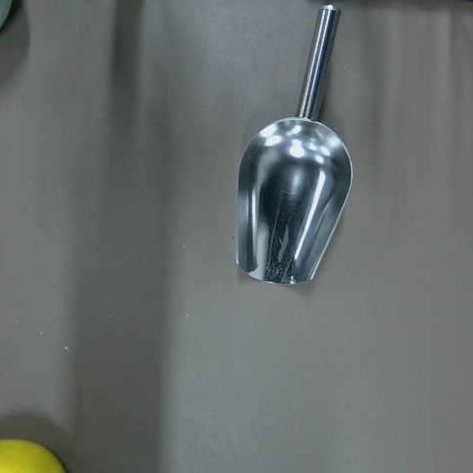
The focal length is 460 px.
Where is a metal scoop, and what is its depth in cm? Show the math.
Position in the image: (295, 167)
Endpoints: (250, 142), (344, 146)
Span in pixels = sqrt((344 - 250)^2 + (146 - 142)^2) = 94 px
Real span: about 8.1 cm
Distance = focal length * real span / span in pixels = 460 * 8.1 / 94 = 39.6 cm
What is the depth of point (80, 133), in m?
0.424
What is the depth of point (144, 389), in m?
0.423
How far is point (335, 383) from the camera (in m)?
0.429
